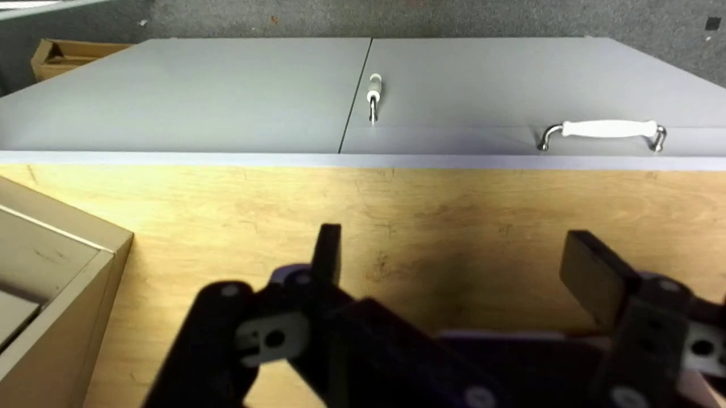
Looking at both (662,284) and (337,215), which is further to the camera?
(337,215)

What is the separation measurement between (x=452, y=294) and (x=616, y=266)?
32.5 centimetres

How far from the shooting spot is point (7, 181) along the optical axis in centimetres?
39.9

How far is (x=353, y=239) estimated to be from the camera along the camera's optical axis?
0.413 m

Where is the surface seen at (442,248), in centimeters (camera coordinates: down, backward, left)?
(4.2, -41.4, -7.7)

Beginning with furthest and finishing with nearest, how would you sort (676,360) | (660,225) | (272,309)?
(660,225)
(272,309)
(676,360)

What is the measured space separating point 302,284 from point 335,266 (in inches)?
0.76

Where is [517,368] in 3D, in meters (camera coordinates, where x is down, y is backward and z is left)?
(0.034, -0.086, -0.031)

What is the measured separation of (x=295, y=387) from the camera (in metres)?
0.551

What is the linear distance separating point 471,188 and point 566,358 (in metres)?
0.297

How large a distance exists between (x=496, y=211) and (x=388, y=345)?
32.8 centimetres

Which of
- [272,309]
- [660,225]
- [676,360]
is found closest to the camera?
[676,360]

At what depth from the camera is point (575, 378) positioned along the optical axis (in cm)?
8.3

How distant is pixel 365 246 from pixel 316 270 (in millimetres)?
293

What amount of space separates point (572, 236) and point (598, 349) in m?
0.069

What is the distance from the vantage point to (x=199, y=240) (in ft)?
1.389

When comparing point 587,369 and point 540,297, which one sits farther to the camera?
point 540,297

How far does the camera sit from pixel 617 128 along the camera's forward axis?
411 millimetres

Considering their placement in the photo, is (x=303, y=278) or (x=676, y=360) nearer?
(x=676, y=360)

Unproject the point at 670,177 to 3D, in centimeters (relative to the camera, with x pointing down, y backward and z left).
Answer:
(-2.5, -36.2, -26.5)

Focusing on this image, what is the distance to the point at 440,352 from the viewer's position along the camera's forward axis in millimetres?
80

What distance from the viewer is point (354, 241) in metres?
0.415

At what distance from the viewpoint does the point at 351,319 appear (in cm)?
9.2
